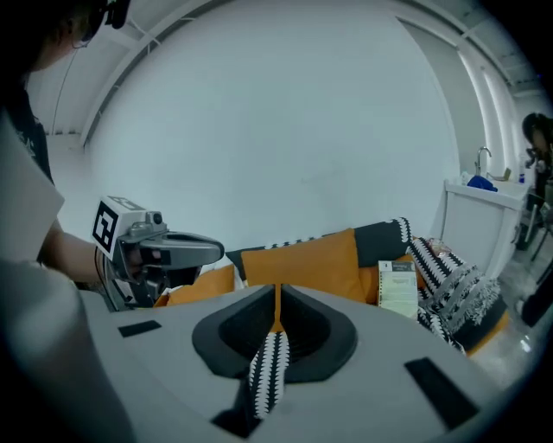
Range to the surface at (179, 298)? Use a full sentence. Along the camera's viewing axis, the surface at (179, 298) is 56.7 cm out.
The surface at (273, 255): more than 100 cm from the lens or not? No.
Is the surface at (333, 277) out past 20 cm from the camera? Yes.
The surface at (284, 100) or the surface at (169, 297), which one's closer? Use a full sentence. Of the surface at (169, 297) and the surface at (284, 100), the shallower in depth is the surface at (284, 100).
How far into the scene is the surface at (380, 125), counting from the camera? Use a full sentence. The z-distance from the camera to the surface at (380, 125) is 45.7 cm.
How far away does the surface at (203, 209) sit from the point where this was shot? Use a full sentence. Seen from the camera, the surface at (203, 209) lies at a depth of 68.4 cm.
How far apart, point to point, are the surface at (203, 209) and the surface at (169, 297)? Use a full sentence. The segment joining the surface at (203, 209) and the surface at (169, 297) has a length of 58.3 cm.
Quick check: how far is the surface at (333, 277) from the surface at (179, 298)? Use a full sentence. Going straight from the surface at (333, 277) to the surface at (179, 298) covers 81.4 cm.
